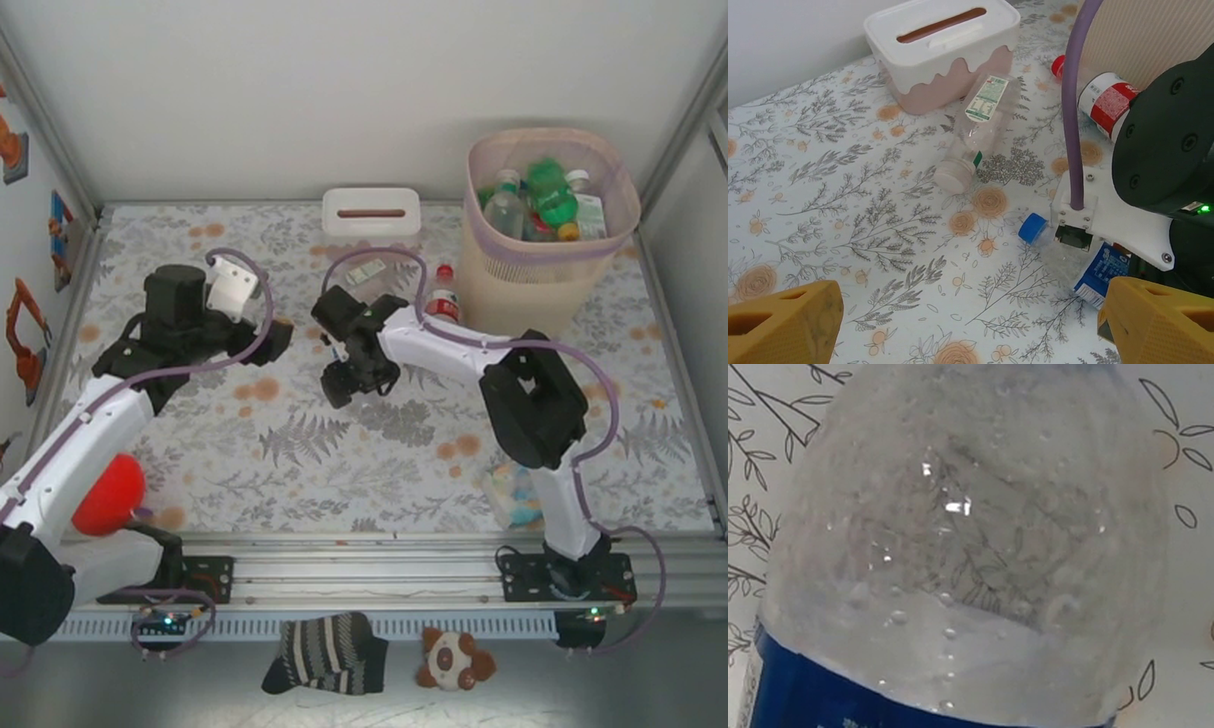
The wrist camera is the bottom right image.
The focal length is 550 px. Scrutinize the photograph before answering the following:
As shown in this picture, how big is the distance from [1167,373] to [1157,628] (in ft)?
0.168

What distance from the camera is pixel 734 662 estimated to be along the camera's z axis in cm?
11.6

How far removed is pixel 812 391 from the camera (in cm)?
10.6

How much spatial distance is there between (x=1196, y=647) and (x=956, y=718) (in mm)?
78

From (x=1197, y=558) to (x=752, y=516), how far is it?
0.092 m

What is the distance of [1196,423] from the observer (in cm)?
11.4

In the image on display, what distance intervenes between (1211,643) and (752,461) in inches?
4.08

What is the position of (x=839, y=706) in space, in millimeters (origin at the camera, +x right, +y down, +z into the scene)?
(-16, 19, 64)

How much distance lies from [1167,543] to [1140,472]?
16 millimetres

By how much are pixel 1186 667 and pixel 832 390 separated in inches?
3.72

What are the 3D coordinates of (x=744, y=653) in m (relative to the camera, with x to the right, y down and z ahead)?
(-0.050, 0.024, 0.116)

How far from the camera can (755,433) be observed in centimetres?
10.7

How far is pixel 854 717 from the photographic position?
6.3cm

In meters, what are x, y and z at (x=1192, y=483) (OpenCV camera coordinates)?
(0.043, -0.012, 0.116)

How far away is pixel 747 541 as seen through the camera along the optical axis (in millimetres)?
111

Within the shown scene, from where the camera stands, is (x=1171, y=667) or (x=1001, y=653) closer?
(x=1001, y=653)

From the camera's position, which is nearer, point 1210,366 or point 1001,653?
point 1001,653

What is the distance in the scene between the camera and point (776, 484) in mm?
109

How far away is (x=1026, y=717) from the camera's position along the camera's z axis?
0.065 m

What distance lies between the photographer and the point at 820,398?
0.106 m
